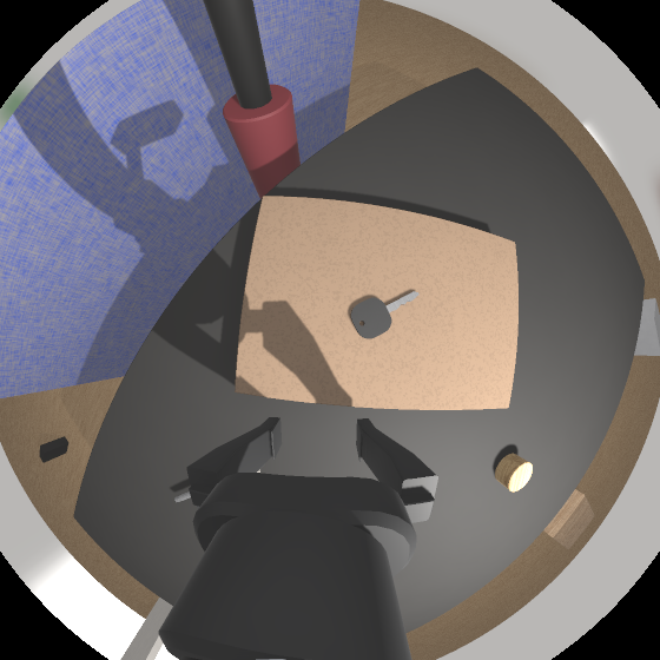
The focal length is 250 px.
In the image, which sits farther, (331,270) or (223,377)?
(223,377)

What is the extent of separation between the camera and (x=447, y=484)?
0.701 ft

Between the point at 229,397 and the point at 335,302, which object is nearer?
the point at 335,302

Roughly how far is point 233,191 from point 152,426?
0.656 m

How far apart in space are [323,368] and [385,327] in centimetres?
5.5

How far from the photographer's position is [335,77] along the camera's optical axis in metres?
0.453

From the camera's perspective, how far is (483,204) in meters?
0.224

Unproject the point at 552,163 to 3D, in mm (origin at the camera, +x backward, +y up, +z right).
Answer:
(-234, 293, 391)

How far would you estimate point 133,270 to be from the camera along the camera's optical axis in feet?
1.588

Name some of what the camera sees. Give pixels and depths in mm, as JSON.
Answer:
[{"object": "key", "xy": [376, 315], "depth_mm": 180}, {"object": "cylinder", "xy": [513, 472], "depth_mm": 187}, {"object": "box", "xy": [387, 264], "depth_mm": 185}]

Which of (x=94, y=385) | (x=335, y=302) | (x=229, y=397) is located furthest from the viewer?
(x=94, y=385)

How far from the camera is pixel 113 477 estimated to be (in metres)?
0.202

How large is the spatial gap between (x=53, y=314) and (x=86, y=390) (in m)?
1.187

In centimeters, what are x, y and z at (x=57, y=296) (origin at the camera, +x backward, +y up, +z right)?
(-28.8, 7.1, -58.0)

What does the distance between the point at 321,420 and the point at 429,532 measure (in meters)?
0.208

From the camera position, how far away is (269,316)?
0.595ft

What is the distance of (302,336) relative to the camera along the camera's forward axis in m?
0.181

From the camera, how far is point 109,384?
971 mm
